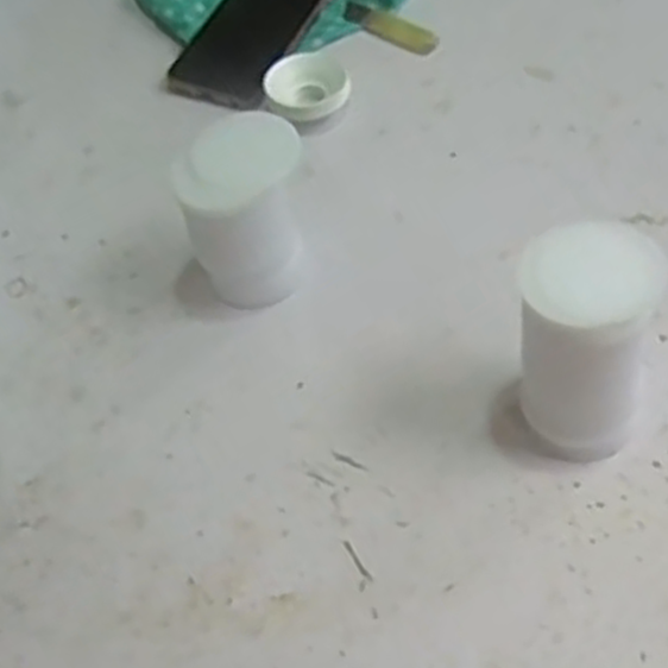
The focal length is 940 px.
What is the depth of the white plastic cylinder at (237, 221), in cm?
53.9
